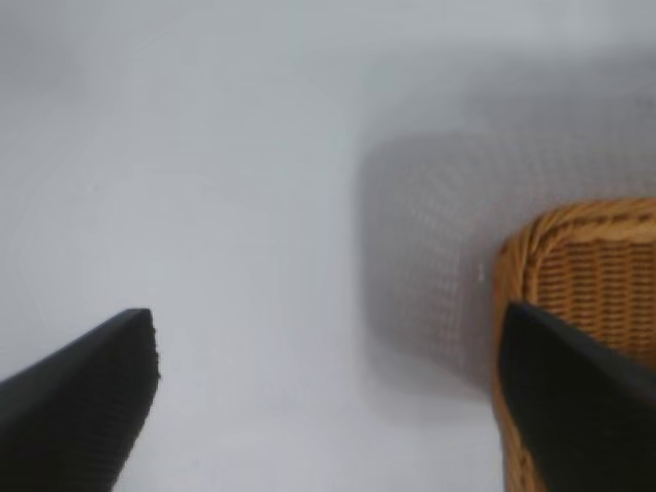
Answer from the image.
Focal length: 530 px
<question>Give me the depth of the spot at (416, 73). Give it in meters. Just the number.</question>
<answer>0.328</answer>
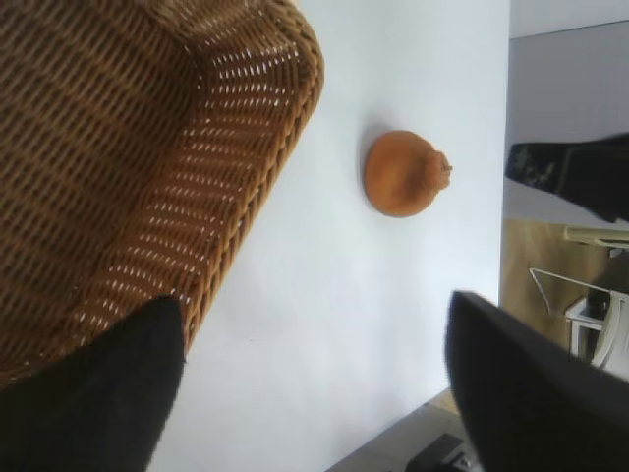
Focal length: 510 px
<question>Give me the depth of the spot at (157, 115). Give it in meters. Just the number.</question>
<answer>0.342</answer>
